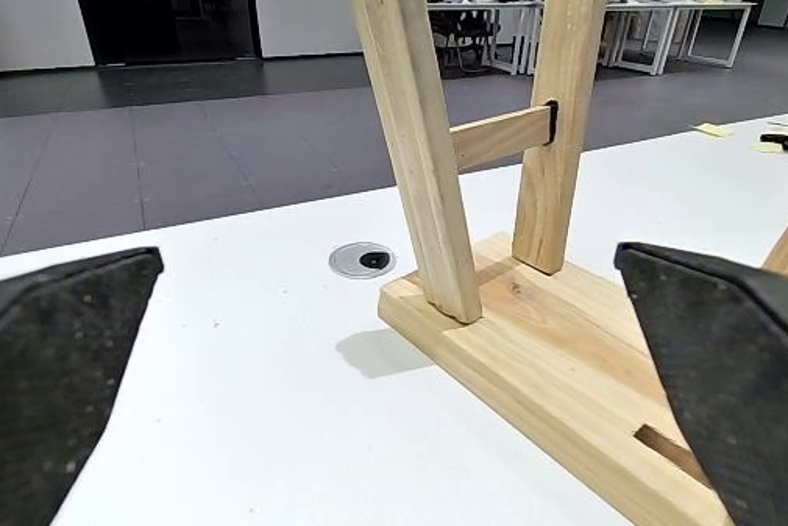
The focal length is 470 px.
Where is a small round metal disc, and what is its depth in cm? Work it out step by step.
Position in the image: (356, 259)
Opposite edges: (330, 260), (394, 260)
Size in pixels = 394 - 330 = 64 px
True size ≈ 5.7 cm
Distance from the camera = focal length × true size / size in pixels = 470 × 5.7 / 64 = 41.9 cm
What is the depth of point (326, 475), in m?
0.23
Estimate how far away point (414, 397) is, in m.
0.28
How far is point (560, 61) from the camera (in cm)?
28.4
